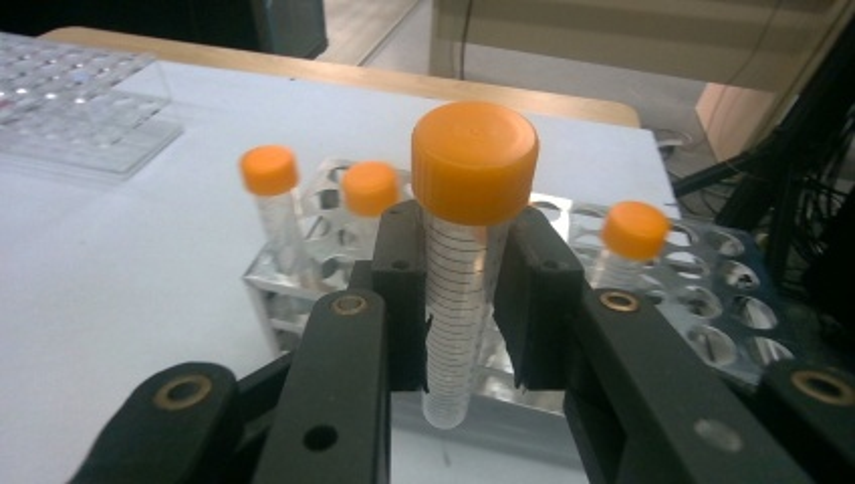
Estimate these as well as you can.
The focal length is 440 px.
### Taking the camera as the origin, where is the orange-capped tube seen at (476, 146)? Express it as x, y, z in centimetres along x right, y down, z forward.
(0.7, -1.4, 6.2)

